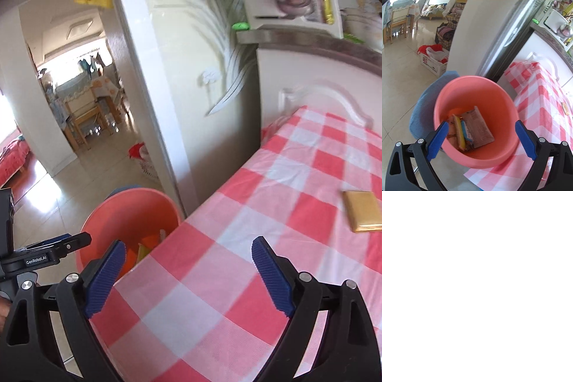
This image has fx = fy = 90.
How much larger is the depth of the grey packet at x=479, y=126 than that of the blue cushioned seat at x=423, y=105? Report lengths in inches. ~4.4 inches
Along the optical axis, what's the offset from the surface at x=512, y=171 to the surface at x=530, y=30? Report lengths in inches. ~10.6 inches
What depth does the camera see the surface at x=442, y=60 at? Report lengths in inches. ~32.0 inches
quick check: the surface at x=461, y=78 or the white pillar at x=474, y=36 closer to cam? the surface at x=461, y=78
If I drew a straight line from the blue cushioned seat at x=423, y=105 to the surface at x=442, y=60, how long would it be? Report lengths in inches. ~30.3 inches
what is distance between the surface at x=530, y=30 and the white pillar at x=474, y=36
Report lengths in inches. ~15.4 inches
How far back from the lens is the surface at x=449, y=148? Report lengths in inches. ~4.7 inches
